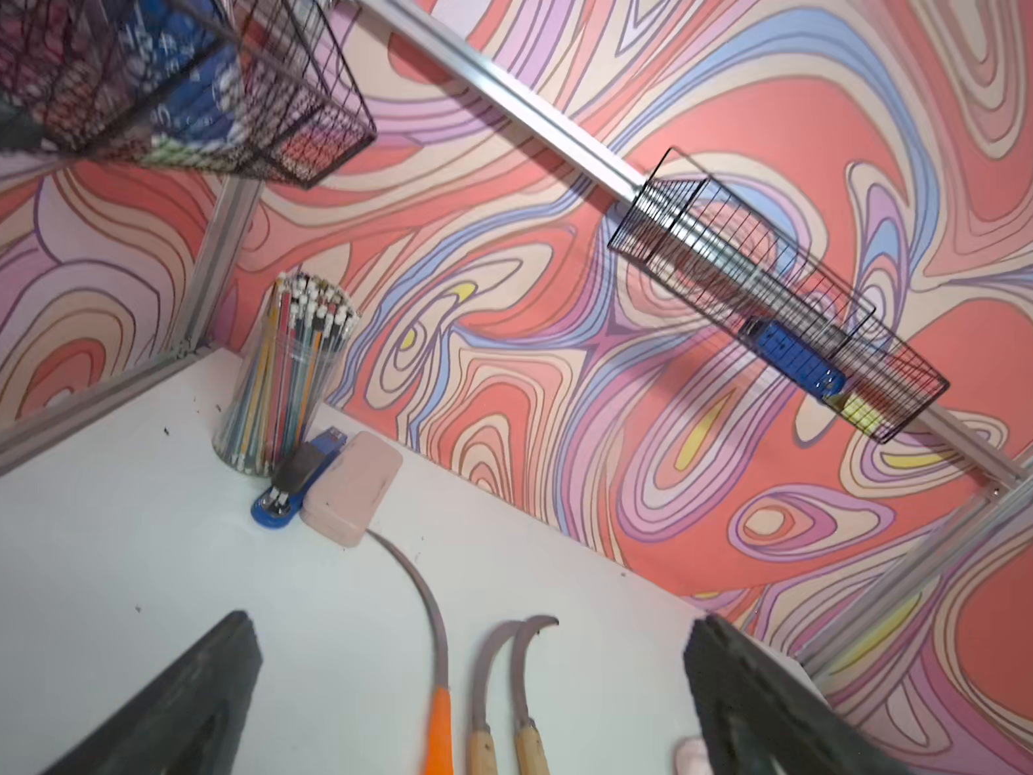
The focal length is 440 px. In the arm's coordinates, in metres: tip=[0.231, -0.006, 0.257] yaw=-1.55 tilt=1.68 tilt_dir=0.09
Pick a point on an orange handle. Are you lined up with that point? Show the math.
Orange handle: at (440, 707)
Spot straight below the gripper: below the image
Offset right in the image ~ 0.125 m
Offset up in the image ~ 0.180 m
Image right, in the arm's axes = (cos(yaw), sin(yaw)) = (cos(-1.55), sin(-1.55)) = (0.021, -1.000)
Image up, in the arm's axes = (-sin(yaw), cos(yaw)) = (1.000, 0.021)
Move = offset right * image right + offset up * image up = 0.125 * (0.021, -1.000) + 0.180 * (1.000, 0.021) = (0.183, -0.121) m
Goal = tip + move = (0.231, -0.006) + (0.183, -0.121) = (0.414, -0.127) m
Distance to move = sqrt(0.183**2 + (-0.121)**2) = 0.219 m
Lined up (within 0.02 m)? 0.219 >= 0.02, so no
